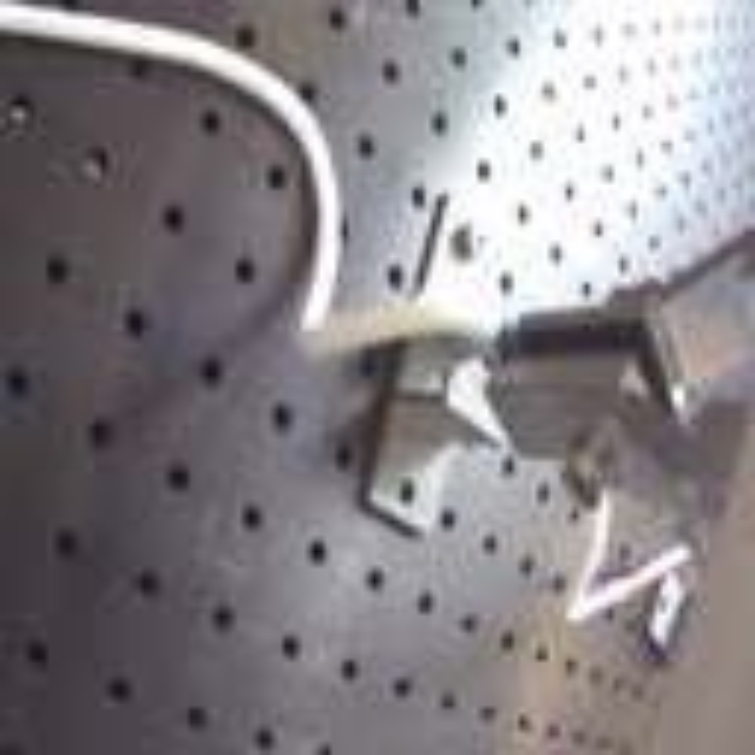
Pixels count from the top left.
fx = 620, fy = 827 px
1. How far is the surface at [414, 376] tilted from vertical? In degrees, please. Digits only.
87
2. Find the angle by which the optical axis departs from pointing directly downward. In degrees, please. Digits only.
35
